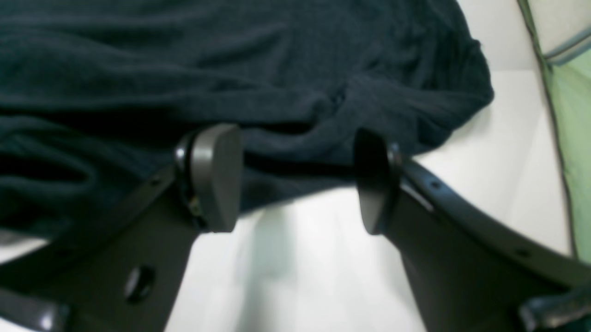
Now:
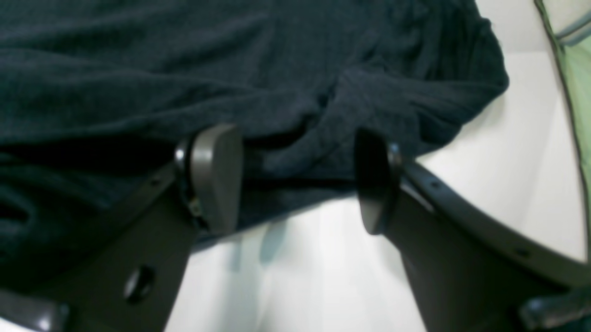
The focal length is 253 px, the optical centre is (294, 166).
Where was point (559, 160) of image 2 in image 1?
[542, 167]
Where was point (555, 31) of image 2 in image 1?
[543, 52]
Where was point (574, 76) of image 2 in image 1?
[559, 94]
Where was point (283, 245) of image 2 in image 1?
[291, 224]
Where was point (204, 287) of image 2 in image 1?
[222, 254]
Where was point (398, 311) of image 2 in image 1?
[391, 289]
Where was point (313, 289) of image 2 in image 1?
[316, 264]
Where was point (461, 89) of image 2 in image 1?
[453, 98]
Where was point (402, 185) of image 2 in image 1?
on the gripper
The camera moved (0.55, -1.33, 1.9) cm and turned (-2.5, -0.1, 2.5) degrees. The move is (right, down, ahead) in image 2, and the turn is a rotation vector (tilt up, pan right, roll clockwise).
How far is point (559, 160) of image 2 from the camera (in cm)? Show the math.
In image 1: (542, 167)
Lens distortion: small
Corrected for the turn = (542, 167) rotated by (2.5, 0.1, -2.5) degrees = (543, 145)
Shift in x = 543 - 559 = -16 px
Pixels from centre = 543 - 294 = 249 px
Depth = (focal length · move right - pixels from centre · move ahead) / shift = (253 · 0.55 - 249 · 1.9) / (-16) = (139.15 - 473.1) / (-16) = -333.95 / (-16) = 20.9 cm
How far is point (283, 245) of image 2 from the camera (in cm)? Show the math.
In image 1: (291, 224)
Lens distortion: small
Corrected for the turn = (291, 224) rotated by (2.5, 0.1, -2.5) degrees = (294, 213)
Shift in y = 213 - 245 = -32 px
Pixels from centre = 213 - 166 = 47 px
Depth = (focal length · move down - pixels from centre · move ahead) / shift = (253 · (-1.33) - 47 · 1.9) / (-32) = (-336.49 - 89.3) / (-32) = -425.79 / (-32) = 13.3 cm
